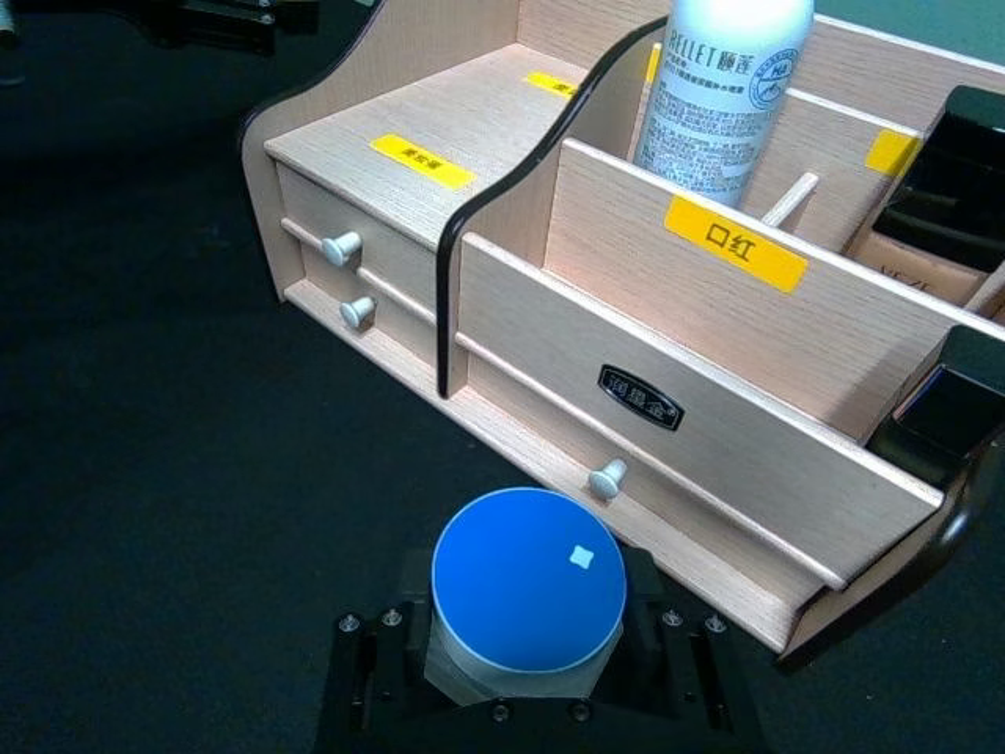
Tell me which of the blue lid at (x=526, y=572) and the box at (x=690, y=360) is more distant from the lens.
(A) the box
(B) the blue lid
A
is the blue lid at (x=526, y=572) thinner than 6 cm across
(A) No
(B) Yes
B
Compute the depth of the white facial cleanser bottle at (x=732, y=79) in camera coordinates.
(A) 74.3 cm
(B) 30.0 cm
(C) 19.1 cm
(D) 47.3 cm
C
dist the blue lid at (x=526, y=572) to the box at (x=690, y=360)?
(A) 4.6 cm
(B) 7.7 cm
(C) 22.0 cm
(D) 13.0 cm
B
